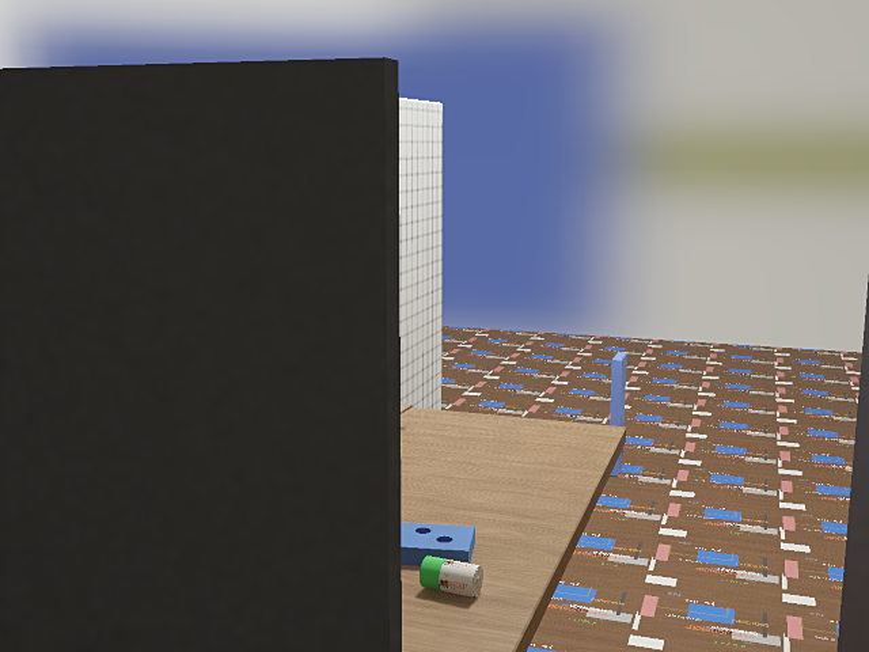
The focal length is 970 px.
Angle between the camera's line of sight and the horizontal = 11°
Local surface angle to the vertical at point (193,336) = 0°
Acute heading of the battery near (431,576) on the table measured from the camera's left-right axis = 24°
